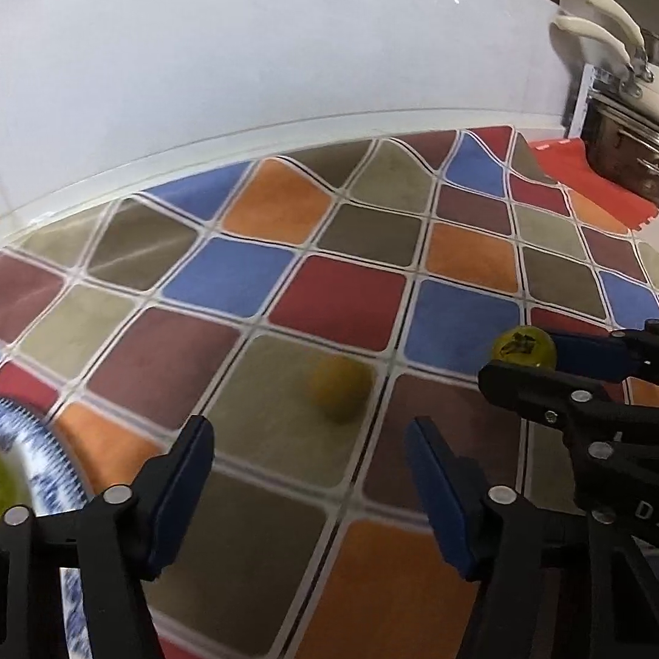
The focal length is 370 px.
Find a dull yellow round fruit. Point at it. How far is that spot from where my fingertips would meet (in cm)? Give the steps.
Where the fingertips would meet: pixel (308, 423), depth: about 13.1 cm
Dull yellow round fruit: pixel (338, 384), depth: about 15.4 cm
Ahead = object depth - fingertip depth = 15.4 - 13.1 = 2.3 cm
Right of the fingertips: about 1.2 cm
Down from the fingertips: about -1.1 cm
Straight-line distance = sqrt(ahead^2 + right^2 + down^2) = sqrt(2.3^2 + 1.2^2 + (-1.1)^2) = 2.8 cm
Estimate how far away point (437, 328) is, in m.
0.203
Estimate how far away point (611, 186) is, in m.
0.376
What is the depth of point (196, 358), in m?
0.191
